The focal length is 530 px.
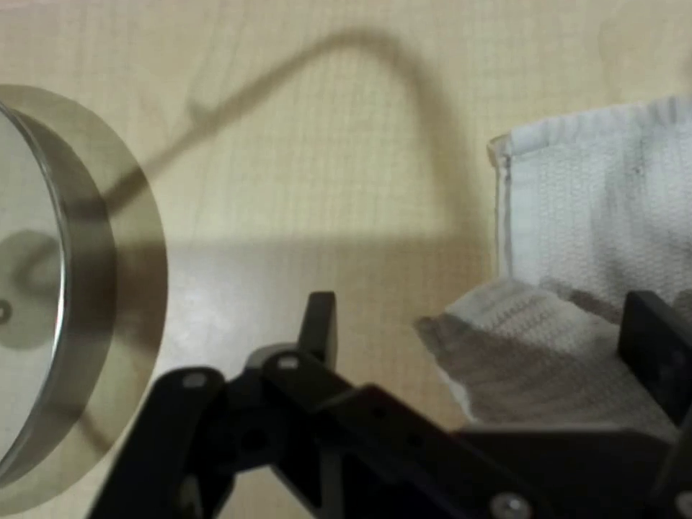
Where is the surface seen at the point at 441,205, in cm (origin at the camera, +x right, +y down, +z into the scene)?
(3.7, -2.1, 20.4)

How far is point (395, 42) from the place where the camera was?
0.710ft

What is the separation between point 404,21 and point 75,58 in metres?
0.164

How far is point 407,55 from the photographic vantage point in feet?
0.703

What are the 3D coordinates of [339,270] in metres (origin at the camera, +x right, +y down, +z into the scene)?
(-0.002, 0.005, 0.216)

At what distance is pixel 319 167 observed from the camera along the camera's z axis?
22.3cm

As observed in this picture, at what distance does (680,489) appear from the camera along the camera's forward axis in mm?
70

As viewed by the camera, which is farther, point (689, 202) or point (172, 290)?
point (172, 290)

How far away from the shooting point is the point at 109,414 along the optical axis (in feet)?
0.800

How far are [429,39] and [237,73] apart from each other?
8.7 centimetres

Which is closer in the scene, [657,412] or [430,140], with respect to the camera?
[657,412]

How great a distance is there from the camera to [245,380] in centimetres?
11.9

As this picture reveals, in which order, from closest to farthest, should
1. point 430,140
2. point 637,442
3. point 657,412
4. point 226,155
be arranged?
point 637,442
point 657,412
point 430,140
point 226,155

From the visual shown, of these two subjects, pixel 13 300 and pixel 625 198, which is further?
pixel 13 300

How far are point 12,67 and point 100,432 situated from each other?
0.188 meters

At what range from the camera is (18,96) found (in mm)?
277

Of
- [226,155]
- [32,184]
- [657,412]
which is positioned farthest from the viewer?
[32,184]

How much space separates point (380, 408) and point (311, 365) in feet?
0.089

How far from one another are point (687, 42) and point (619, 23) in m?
0.024

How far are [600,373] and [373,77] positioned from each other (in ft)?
0.468

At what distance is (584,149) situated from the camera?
187 millimetres

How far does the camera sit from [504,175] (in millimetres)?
195

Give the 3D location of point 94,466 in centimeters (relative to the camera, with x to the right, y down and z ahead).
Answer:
(-11.1, 9.2, 24.3)
